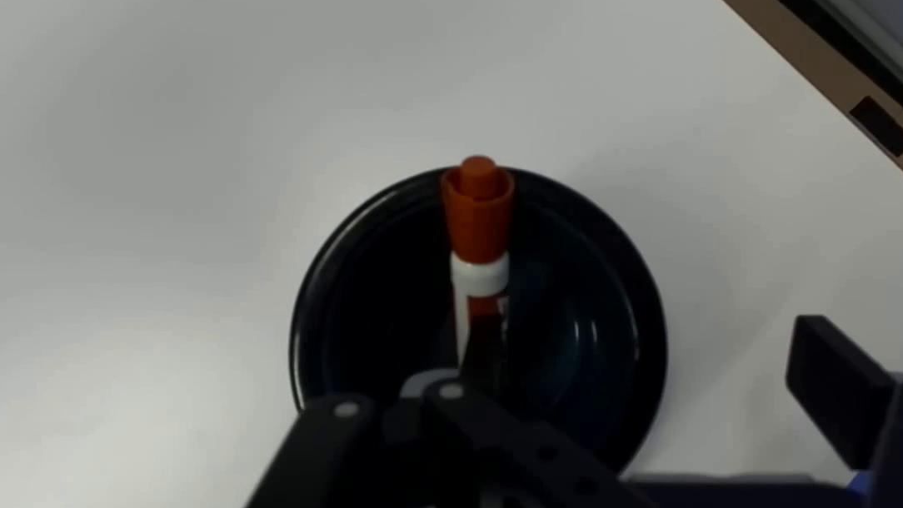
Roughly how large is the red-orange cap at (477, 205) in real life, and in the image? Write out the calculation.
Physical span ≈ 2.9 cm
Endpoints: (477, 156), (477, 262)
Span in pixels = 262 - 156 = 106 px
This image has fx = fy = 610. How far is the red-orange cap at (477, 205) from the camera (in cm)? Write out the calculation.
Distance = focal length · physical span / span in pixels = 610 · 2.9 / 106 = 16.7 cm
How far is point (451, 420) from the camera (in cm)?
10.9
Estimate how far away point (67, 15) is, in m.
0.258
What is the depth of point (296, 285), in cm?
25.7
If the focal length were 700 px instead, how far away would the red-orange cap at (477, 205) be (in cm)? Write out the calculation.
Distance = focal length · physical span / span in pixels = 700 · 2.9 / 106 = 19.2 cm
